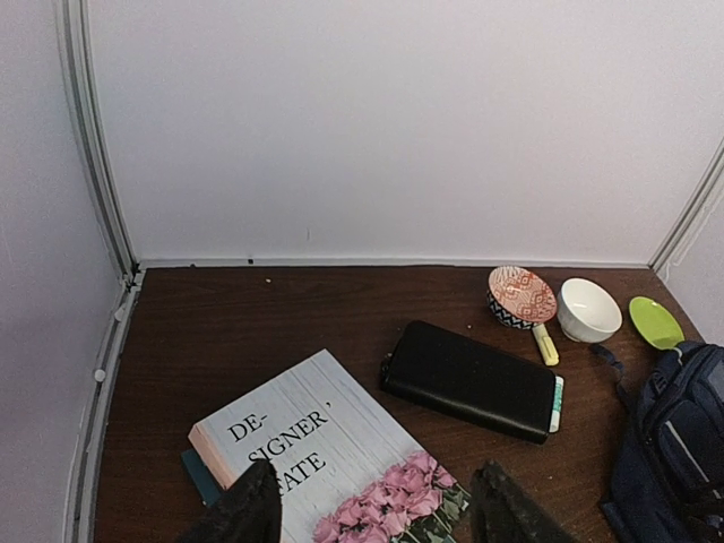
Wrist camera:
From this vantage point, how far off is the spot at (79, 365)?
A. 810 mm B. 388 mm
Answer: B.
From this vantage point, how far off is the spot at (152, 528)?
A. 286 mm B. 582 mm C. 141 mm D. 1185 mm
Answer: A.
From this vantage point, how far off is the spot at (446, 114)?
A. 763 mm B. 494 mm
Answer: B.
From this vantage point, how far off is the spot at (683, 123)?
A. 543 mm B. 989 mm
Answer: A.
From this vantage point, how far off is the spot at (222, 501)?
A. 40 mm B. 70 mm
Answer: B.
